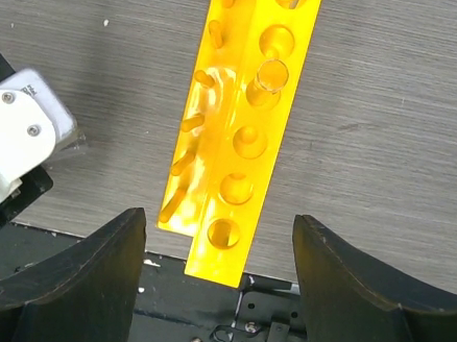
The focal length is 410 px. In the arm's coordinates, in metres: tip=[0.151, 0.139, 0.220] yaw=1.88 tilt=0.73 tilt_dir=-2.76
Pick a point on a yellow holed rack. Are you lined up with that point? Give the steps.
Yellow holed rack: at (255, 44)
Where the gripper would land if it went straight down: (232, 175)
Error right in the image ≈ 0.013 m
Error up in the image ≈ 0.082 m
Image right, in the arm's axes = (cos(yaw), sin(yaw)) = (cos(1.88), sin(1.88)) = (-0.304, 0.953)
Image up, in the arm's axes = (-sin(yaw), cos(yaw)) = (-0.953, -0.304)
Move = error right × image right + error up × image up = 0.013 × (-0.304, 0.953) + 0.082 × (-0.953, -0.304) = (-0.082, -0.013) m
Target = tip + move = (0.151, 0.139) + (-0.082, -0.013) = (0.069, 0.126) m
Distance to move = √((-0.082)² + (-0.013)²) = 0.083 m
Lined up (within 0.02 m)? 0.083 ≥ 0.02, so no
